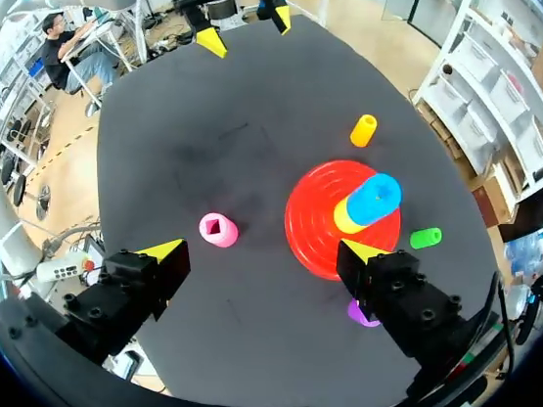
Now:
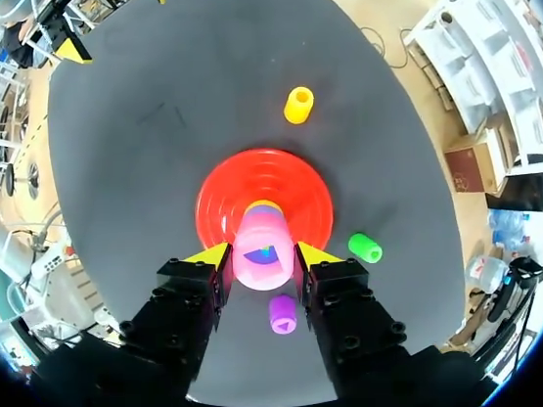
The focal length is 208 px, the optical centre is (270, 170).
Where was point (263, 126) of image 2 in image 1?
[337, 148]
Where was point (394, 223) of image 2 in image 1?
[441, 224]
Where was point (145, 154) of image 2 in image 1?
[226, 164]
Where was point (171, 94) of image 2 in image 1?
[254, 117]
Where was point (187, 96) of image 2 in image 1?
[270, 120]
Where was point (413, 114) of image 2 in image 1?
[438, 141]
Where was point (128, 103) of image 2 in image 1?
[207, 120]
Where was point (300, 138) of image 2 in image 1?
[366, 157]
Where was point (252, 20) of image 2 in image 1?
[316, 70]
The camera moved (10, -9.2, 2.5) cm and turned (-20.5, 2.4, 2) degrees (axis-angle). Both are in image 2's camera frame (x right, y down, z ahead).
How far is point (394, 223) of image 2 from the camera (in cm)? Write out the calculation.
In image 1: (441, 224)
Lens distortion: too large to triangulate
Depth ≈ 25.5 cm
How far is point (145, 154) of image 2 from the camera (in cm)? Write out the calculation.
In image 1: (226, 164)
Lens distortion: too large to triangulate
Depth ≈ 26.2 cm
